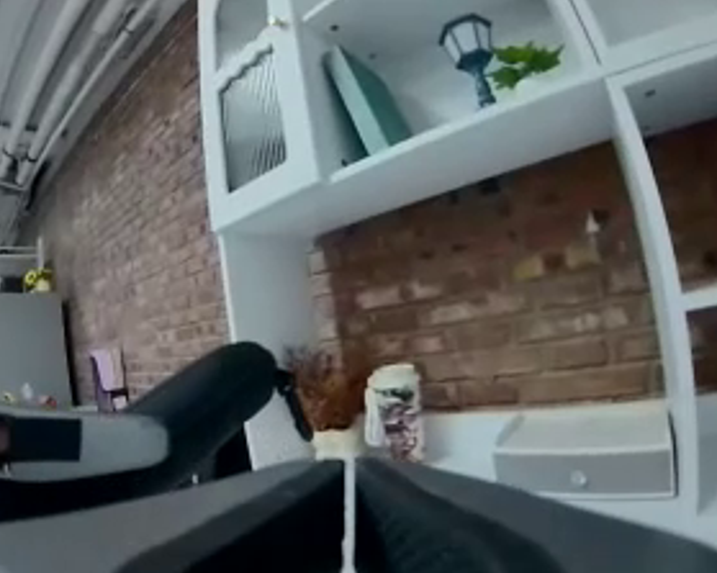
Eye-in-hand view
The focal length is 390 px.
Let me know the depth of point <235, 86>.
I'd say 69.7 cm.

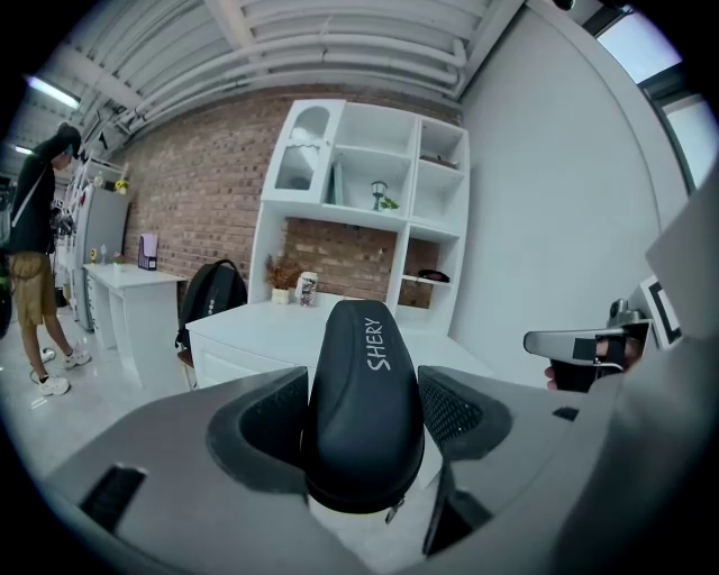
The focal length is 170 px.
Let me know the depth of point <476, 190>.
I'd say 86.8 cm.

